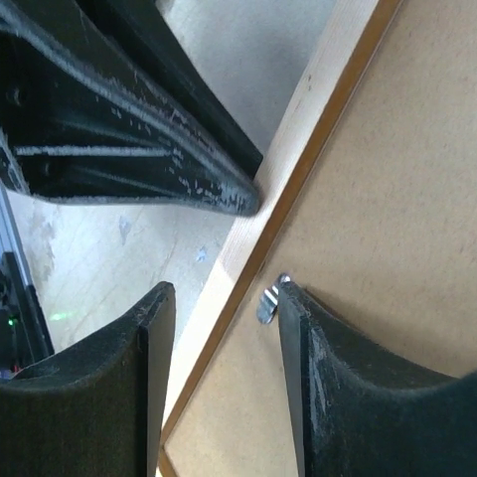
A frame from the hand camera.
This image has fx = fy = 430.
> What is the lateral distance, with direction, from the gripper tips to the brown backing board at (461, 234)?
0.061 m right.
